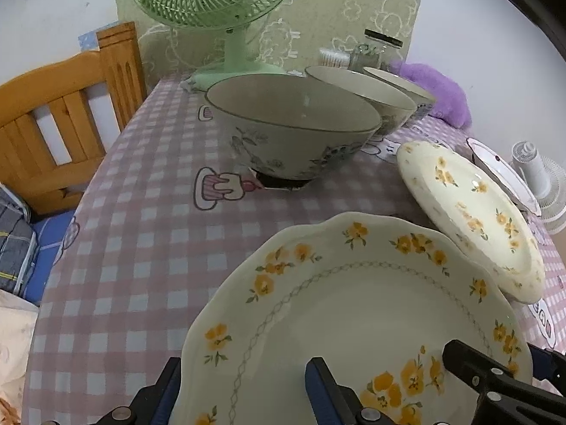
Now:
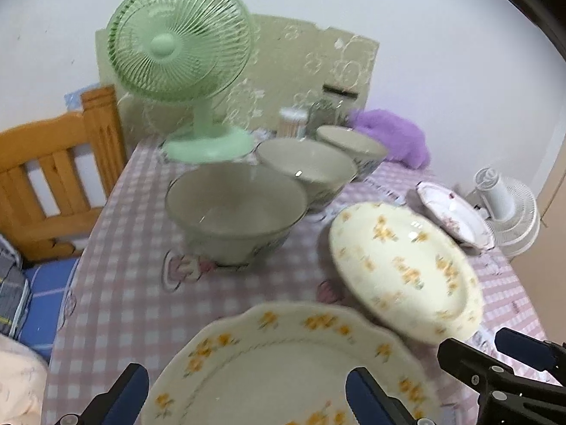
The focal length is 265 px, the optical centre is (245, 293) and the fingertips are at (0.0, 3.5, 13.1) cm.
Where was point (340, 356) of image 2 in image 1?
[434, 291]
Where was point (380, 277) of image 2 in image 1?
[452, 216]
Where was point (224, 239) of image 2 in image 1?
[291, 127]
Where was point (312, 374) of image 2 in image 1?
[405, 310]
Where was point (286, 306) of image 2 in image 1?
[375, 218]
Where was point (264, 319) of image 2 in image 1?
[352, 231]
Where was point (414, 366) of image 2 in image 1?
[511, 312]
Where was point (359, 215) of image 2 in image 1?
[420, 151]
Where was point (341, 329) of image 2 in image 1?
[436, 256]
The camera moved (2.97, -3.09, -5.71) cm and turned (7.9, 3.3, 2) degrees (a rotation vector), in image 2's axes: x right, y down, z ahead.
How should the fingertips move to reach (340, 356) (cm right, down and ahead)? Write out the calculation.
Match in image 1: (434, 291)
Lens distortion: too large to triangulate
Depth ≈ 19.5 cm
Right of the camera ≈ 7.5 cm
Down from the camera ≈ 4.9 cm
Offset = (right, down, depth) - fingertips = (7.5, 4.9, 19.5) - (0.0, 3.5, 13.1) = (7.5, 1.4, 6.4) cm
Would closing now pinch that exact spot? no
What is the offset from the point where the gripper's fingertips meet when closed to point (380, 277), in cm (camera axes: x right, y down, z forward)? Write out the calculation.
Match in image 1: (452, 216)
Lens distortion: too large to triangulate
Depth ≈ 26.1 cm
Right of the camera ≈ 14.6 cm
Down from the camera ≈ -1.8 cm
Offset = (right, down, depth) - fingertips = (14.6, -1.8, 26.1) - (0.0, 3.5, 13.1) = (14.6, -5.3, 13.0) cm
Would closing now pinch that exact spot? no
